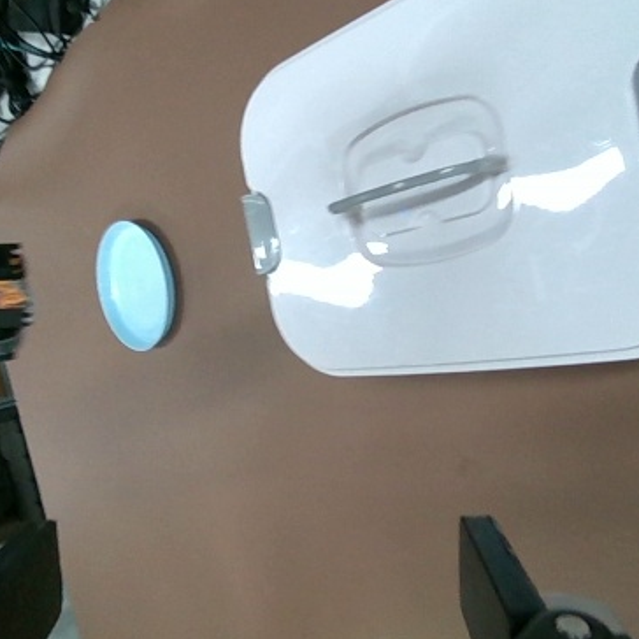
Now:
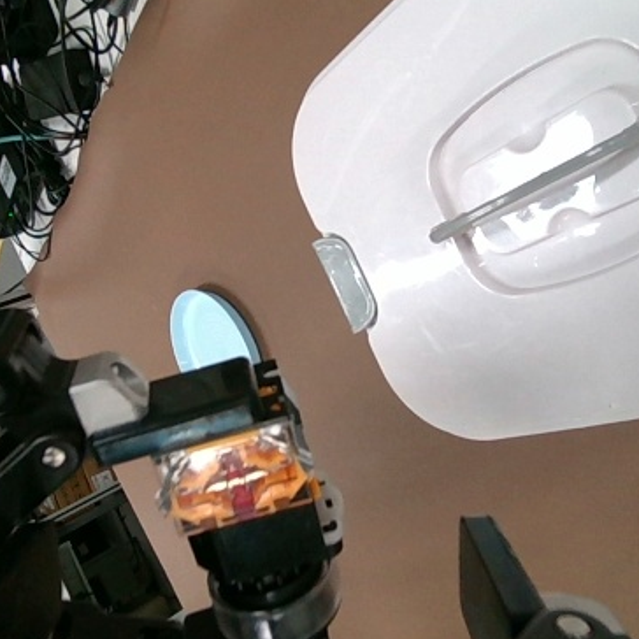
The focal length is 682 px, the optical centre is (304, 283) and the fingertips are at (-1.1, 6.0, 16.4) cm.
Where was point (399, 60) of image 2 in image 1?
[339, 71]
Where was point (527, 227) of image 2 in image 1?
[399, 217]
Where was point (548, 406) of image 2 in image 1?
[386, 354]
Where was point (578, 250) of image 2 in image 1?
[429, 242]
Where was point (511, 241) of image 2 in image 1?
[386, 226]
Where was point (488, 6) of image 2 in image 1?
[409, 50]
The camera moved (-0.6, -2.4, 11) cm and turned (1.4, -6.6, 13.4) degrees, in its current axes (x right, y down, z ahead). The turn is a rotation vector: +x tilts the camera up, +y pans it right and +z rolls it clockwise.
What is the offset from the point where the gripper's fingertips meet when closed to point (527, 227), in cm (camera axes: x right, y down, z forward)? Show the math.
In image 1: (399, 217)
Lens distortion: small
Corrected for the turn = (399, 217) rotated by (-1.4, 6.6, -13.4) degrees = (463, 203)
Parallax in x = 463 - 527 = -64 px
Pixels from centre = 463 - 304 = 159 px
Depth = (focal length * move right - pixels from centre * move ahead) / parallax = (682 * (-0.6) - 159 * 11) / (-64) = (-409.2 - 1749) / (-64) = -2158.2 / (-64) = 33.7 cm
Right of the camera = (x - centre x) * depth / focal length = (527 - 304) * 33.7 / 682 = 11.0 cm
Down from the camera = (y - centre y) * depth / focal length = (227 - 283) * 33.7 / 682 = -2.8 cm
Offset = (right, down, depth) - fingertips = (11.0, -2.8, 33.7) - (-1.1, 6.0, 16.4) = (12.1, -8.8, 17.3) cm
Between the fingers? no
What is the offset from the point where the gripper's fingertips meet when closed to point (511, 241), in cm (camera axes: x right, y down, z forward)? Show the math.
In image 1: (386, 226)
Lens distortion: small
Corrected for the turn = (386, 226) rotated by (-1.4, 6.6, -13.4) degrees = (452, 215)
Parallax in x = 452 - 511 = -59 px
Pixels from centre = 452 - 304 = 148 px
Depth = (focal length * move right - pixels from centre * move ahead) / parallax = (682 * (-0.6) - 148 * 11) / (-59) = (-409.2 - 1628) / (-59) = -2037.2 / (-59) = 34.5 cm
Right of the camera = (x - centre x) * depth / focal length = (511 - 304) * 34.5 / 682 = 10.5 cm
Down from the camera = (y - centre y) * depth / focal length = (241 - 283) * 34.5 / 682 = -2.1 cm
Offset = (right, down, depth) - fingertips = (10.5, -2.1, 34.5) - (-1.1, 6.0, 16.4) = (11.6, -8.1, 18.1) cm
Between the fingers? no
